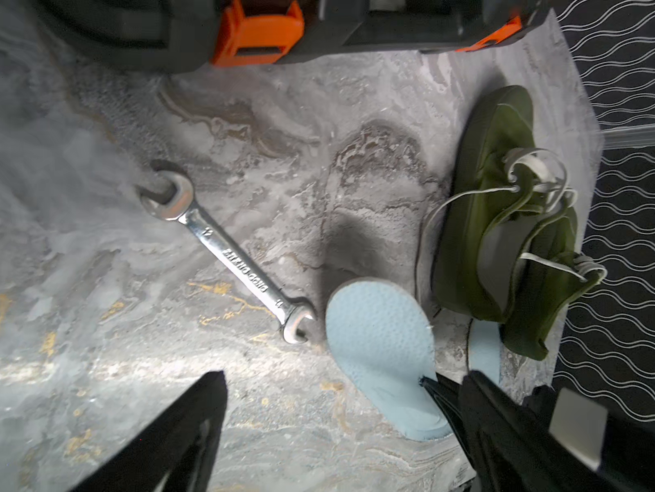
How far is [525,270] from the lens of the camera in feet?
1.508

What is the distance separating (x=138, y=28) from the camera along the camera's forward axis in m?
0.098

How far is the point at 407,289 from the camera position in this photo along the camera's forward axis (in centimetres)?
29.6

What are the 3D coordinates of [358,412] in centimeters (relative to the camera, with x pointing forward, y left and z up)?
(28.2, -3.2, -15.5)

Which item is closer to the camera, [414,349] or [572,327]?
[414,349]

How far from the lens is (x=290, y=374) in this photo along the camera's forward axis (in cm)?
23.1

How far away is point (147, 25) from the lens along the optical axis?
0.324 feet

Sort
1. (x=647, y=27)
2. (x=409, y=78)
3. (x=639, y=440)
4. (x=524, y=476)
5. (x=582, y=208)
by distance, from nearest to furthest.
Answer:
(x=524, y=476) → (x=639, y=440) → (x=409, y=78) → (x=647, y=27) → (x=582, y=208)

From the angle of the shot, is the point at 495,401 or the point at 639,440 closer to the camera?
the point at 495,401

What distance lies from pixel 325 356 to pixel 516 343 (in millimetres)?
357

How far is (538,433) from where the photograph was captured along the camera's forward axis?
6.5 cm

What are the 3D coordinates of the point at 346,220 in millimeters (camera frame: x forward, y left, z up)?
(235, -17, 21)

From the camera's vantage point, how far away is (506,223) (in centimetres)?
30.9

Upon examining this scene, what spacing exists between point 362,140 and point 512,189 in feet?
0.565

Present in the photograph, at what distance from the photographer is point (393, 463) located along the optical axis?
32.8cm

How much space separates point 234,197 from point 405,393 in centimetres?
21.4

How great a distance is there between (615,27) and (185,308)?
72.3 cm
